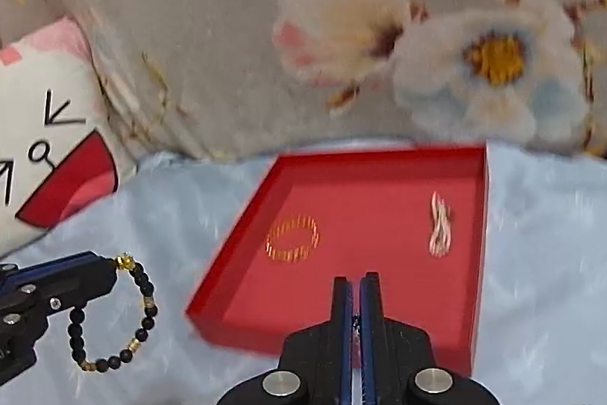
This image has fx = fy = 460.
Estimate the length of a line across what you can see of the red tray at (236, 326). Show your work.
Physical size ≈ 25.1 cm
Edge pixels: (228, 235), (482, 261)
Size in the image = sqrt((482 - 228)^2 + (261 - 235)^2) = 255 px
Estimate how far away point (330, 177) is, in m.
0.549
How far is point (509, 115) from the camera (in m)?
0.520
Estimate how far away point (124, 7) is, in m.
0.574
